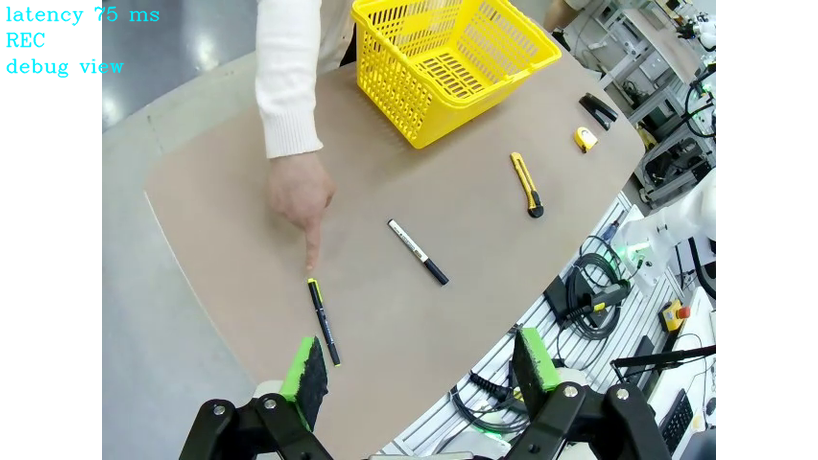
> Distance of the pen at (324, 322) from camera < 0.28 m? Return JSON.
{"answer": false}
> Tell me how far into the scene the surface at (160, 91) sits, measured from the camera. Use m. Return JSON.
{"answer_m": 1.415}
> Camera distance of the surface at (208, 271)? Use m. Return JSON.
{"answer_m": 0.461}
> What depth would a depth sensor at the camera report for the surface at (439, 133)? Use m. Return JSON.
{"answer_m": 0.588}
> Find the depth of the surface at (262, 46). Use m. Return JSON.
{"answer_m": 0.373}
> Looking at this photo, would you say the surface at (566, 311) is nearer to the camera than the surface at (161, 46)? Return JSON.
{"answer": true}
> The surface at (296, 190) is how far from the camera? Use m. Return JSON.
{"answer_m": 0.421}
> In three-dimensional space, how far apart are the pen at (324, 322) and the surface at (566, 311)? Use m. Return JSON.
{"answer_m": 0.583}
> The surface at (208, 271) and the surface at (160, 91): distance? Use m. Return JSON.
{"answer_m": 1.623}
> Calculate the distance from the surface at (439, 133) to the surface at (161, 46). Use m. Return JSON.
{"answer_m": 2.033}
